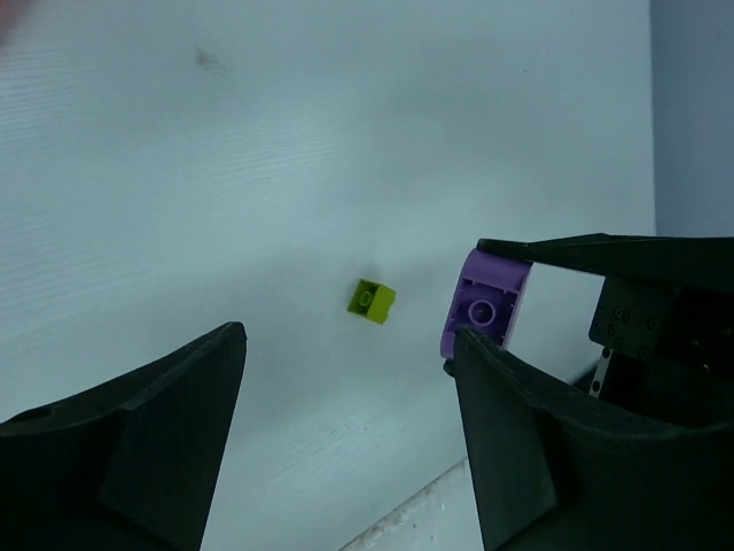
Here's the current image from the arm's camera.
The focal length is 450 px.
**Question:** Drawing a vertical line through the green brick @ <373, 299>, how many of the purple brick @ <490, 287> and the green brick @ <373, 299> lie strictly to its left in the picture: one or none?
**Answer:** None

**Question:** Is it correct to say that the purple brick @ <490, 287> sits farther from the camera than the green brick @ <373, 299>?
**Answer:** No

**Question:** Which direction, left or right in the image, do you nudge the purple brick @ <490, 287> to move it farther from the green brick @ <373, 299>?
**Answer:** Right

